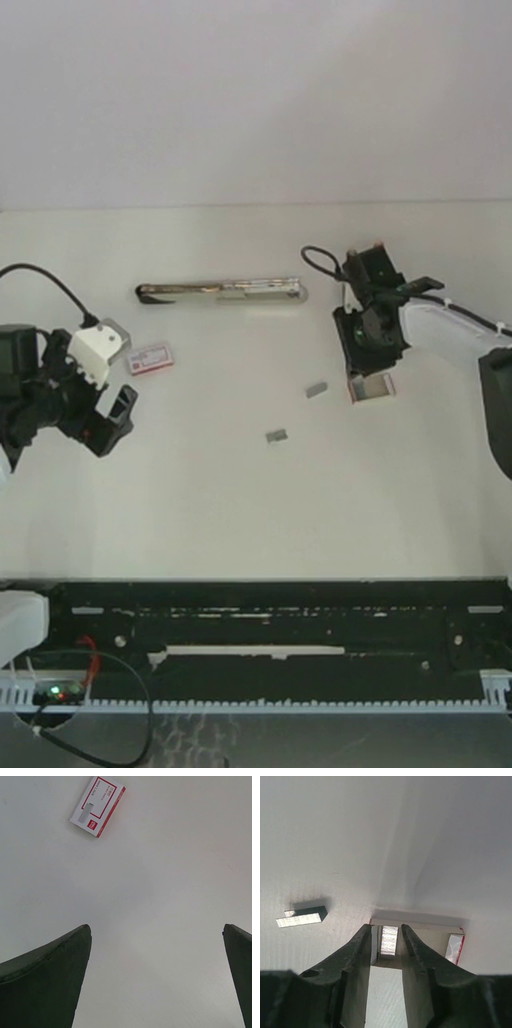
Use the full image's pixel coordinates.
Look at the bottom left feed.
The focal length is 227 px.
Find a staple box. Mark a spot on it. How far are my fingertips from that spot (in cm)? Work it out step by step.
Where the fingertips would meet: at (157, 930), depth ≈ 14.9 cm
Staple box: at (98, 806), depth ≈ 27.1 cm
Forward = object depth - fingertip depth = 27.1 - 14.9 = 12.2 cm
Right of the fingertips ≈ -7.3 cm
Down from the fingertips ≈ -13.5 cm
Distance = √(forward² + right² + down²) = √(12.2² + (-7.3)² + (-13.5)²) = 19.6 cm
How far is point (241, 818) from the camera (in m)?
0.266
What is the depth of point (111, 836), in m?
0.281
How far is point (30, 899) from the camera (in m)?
0.295
